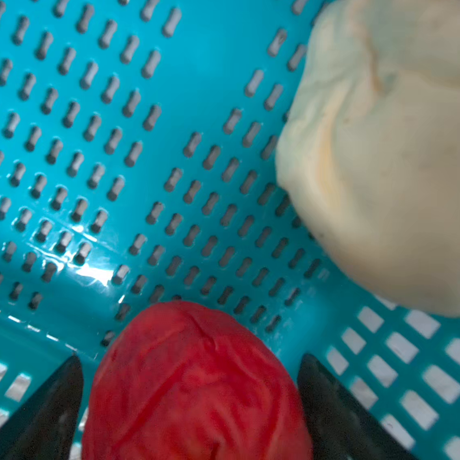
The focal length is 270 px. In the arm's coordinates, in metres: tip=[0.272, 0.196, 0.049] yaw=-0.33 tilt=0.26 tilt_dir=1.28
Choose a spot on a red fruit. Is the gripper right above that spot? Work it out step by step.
Red fruit: at (195, 394)
Spot straight below the gripper: (189, 313)
Gap right in the image ~ 0.002 m
Gap up in the image ~ 0.013 m (measured in the arm's xy plane; from this camera angle, the point appears below the landing spot)
Image right, in the arm's axes = (cos(yaw), sin(yaw)) = (cos(-0.33), sin(-0.33)) = (0.946, -0.324)
Image up, in the arm's axes = (-sin(yaw), cos(yaw)) = (0.324, 0.946)
Move = gap right * image right + gap up * image up = 0.002 * (0.946, -0.324) + 0.013 * (0.324, 0.946) = (0.006, 0.012) m
Goal = tip + move = (0.272, 0.196) + (0.006, 0.012) = (0.278, 0.208) m
Length of the move = sqrt(0.006**2 + 0.012**2) = 0.013 m
Lined up (within 0.02 m)? 0.013 < 0.02, so yes
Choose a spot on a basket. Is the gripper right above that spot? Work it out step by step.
Basket: at (18, 141)
Spot straight below the gripper: (189, 313)
Gap right in the image ~ -0.068 m
Gap up in the image ~ 0.073 m
Image right, in the arm's axes = (cos(yaw), sin(yaw)) = (cos(-0.33), sin(-0.33)) = (0.946, -0.324)
Image up, in the arm's axes = (-sin(yaw), cos(yaw)) = (0.324, 0.946)
Move = gap right * image right + gap up * image up = -0.068 * (0.946, -0.324) + 0.073 * (0.324, 0.946) = (-0.041, 0.091) m
Goal = tip + move = (0.272, 0.196) + (-0.041, 0.091) = (0.231, 0.287) m
Length of the move = sqrt((-0.041)**2 + 0.091**2) = 0.100 m
Lined up (within 0.02 m)? 0.100 >= 0.02, so no
